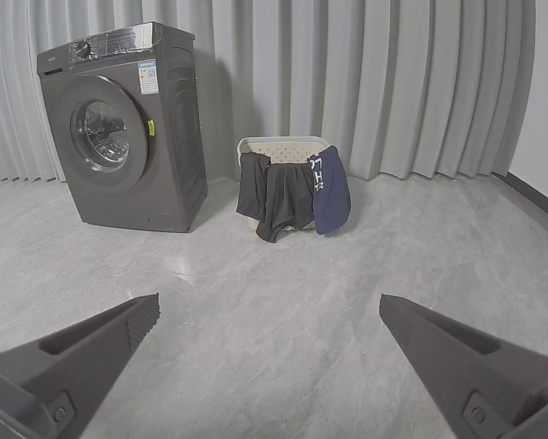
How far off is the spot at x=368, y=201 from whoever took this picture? 1260 millimetres
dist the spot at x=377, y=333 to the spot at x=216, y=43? 1441 millimetres
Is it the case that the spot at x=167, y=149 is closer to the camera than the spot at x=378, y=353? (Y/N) N
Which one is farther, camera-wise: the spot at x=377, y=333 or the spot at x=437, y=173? the spot at x=437, y=173
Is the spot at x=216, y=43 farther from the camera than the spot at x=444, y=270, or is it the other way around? the spot at x=216, y=43
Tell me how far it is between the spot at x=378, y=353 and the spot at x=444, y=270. 461 millimetres
